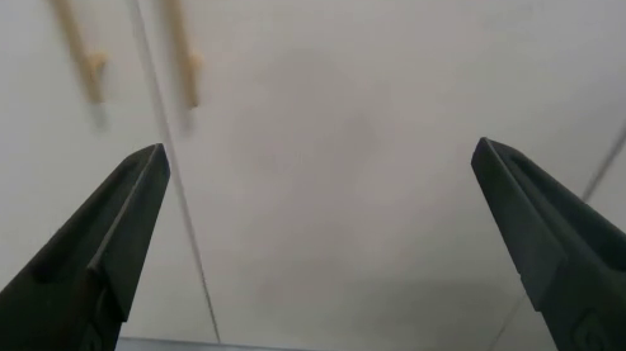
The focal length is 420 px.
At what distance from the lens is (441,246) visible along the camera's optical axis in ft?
1.55

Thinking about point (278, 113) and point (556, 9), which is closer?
point (556, 9)

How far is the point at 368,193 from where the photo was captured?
42.0 centimetres

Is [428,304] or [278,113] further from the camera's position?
[428,304]

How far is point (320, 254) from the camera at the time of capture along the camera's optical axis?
0.49 meters

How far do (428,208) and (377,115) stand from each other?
130mm

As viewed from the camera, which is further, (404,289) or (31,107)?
(404,289)

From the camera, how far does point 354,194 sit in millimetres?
421

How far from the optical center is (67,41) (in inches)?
11.53

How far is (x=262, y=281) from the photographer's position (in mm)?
533

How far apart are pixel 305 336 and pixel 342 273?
0.18 metres

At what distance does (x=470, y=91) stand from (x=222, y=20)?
0.669 feet

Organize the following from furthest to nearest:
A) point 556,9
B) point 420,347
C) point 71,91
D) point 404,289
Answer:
point 420,347
point 404,289
point 71,91
point 556,9

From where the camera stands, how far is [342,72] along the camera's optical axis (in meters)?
0.33

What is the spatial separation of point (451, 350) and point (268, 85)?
53.0cm

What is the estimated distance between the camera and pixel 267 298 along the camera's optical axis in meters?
0.56

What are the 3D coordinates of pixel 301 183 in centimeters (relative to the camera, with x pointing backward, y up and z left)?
(-41.2, -0.8, 1.3)

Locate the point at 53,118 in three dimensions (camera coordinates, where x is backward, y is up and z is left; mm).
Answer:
(-364, 53, 239)

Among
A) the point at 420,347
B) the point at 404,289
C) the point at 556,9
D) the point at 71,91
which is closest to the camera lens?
the point at 556,9

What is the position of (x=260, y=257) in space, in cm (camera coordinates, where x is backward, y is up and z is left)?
(-49.7, -10.0, 6.4)

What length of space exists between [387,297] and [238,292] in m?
0.20

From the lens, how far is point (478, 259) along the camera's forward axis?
0.49 m

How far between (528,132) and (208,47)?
0.917 ft
